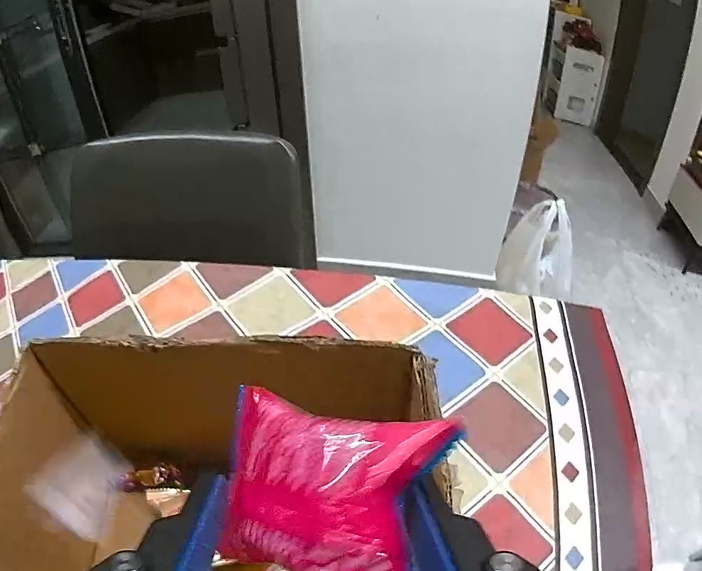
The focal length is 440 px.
### Of the two, pixel (628, 534) and pixel (277, 83), which one is farther back?
pixel (277, 83)

### camera to pixel (253, 332) distance pls
Answer in millimetres. No need to be exact.
roughly 401 mm

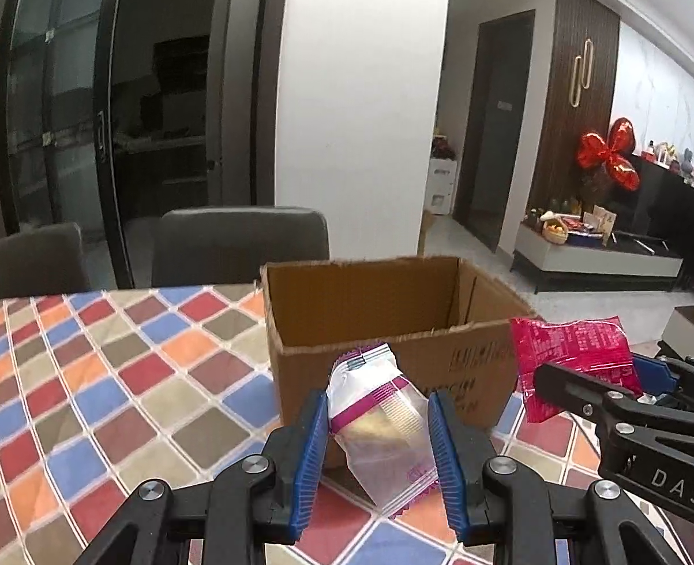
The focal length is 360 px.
### Of the two, pixel (558, 474) and pixel (473, 321), which one is farther back?
pixel (473, 321)

### camera to pixel (378, 58) distance pls
Answer in millimetres. No need to be exact.
roughly 1088 mm

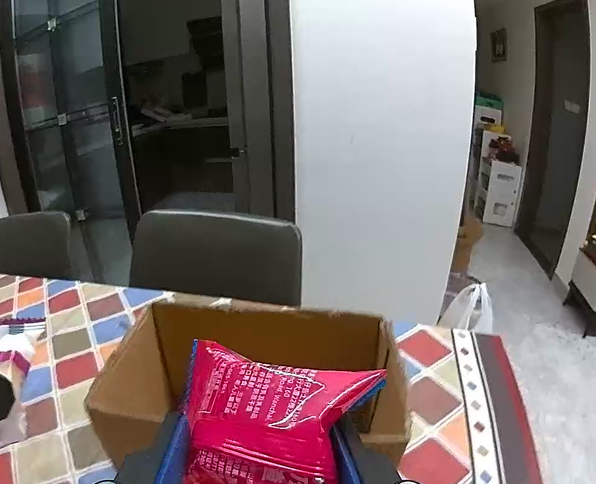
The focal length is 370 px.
### Of the two, pixel (19, 40) and pixel (544, 255), which one is farther back?
pixel (544, 255)

### camera to pixel (171, 401) distance pls
Answer in millimetres. No need to be exact.
roughly 374 mm

